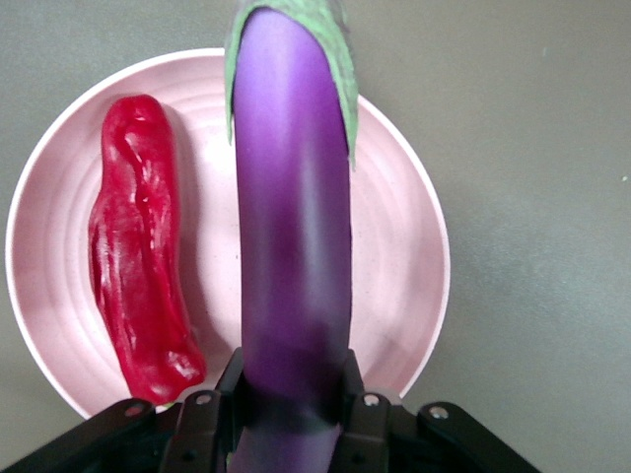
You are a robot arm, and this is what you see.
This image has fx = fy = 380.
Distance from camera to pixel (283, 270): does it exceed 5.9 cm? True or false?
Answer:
true
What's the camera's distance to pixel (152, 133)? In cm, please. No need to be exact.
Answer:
Pixel (152, 133) has a depth from the camera of 15 cm.
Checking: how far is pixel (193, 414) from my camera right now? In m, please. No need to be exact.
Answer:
Pixel (193, 414) sits 0.11 m from the camera.
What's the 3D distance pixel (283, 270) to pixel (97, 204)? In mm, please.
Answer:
Going straight from pixel (283, 270) to pixel (97, 204) covers 91 mm.
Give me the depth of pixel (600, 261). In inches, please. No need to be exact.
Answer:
The camera is separated from pixel (600, 261) by 8 in.
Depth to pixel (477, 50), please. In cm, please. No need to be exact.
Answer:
Looking through the camera, pixel (477, 50) is about 18 cm away.
